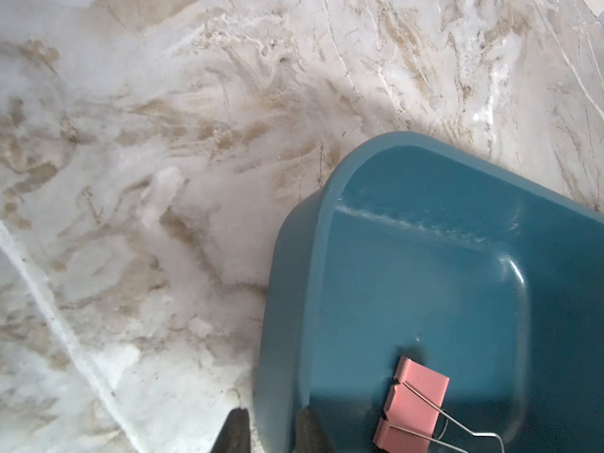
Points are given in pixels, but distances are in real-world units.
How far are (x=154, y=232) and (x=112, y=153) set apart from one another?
0.04 metres

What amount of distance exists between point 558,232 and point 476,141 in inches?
3.52

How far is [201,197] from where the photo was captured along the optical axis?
0.500 ft

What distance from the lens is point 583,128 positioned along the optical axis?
0.36 meters

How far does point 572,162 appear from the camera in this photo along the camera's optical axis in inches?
13.25

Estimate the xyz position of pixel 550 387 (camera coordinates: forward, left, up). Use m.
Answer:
(0.227, -0.171, -0.106)

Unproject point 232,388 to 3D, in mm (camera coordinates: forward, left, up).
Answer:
(149, 36, -76)

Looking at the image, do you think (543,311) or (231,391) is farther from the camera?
(543,311)

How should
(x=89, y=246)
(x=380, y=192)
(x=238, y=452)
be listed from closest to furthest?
1. (x=238, y=452)
2. (x=89, y=246)
3. (x=380, y=192)

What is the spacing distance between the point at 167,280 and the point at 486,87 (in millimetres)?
287

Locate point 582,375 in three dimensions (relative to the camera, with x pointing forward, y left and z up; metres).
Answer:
(0.216, -0.183, -0.092)

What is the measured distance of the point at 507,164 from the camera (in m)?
0.28

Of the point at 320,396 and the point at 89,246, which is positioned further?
the point at 320,396

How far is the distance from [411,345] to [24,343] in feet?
0.66

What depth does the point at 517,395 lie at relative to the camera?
23.7 cm

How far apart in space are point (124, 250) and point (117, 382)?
5.4cm

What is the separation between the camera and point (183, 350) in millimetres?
140

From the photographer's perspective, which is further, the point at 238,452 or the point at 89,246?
the point at 89,246

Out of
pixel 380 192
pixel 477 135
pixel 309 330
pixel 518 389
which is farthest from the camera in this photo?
pixel 477 135

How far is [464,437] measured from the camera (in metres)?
0.21

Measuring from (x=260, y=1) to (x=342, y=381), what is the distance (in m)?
0.21

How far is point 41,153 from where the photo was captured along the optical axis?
12.2cm

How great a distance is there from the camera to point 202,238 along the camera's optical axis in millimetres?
151
